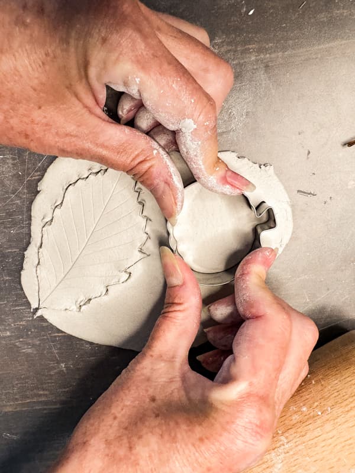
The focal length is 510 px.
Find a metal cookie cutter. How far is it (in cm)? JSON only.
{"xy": [257, 243], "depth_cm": 31.6}
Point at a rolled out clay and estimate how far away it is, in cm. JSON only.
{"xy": [142, 261], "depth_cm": 31.7}
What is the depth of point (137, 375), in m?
0.29
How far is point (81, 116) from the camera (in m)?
0.26
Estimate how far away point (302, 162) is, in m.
0.32
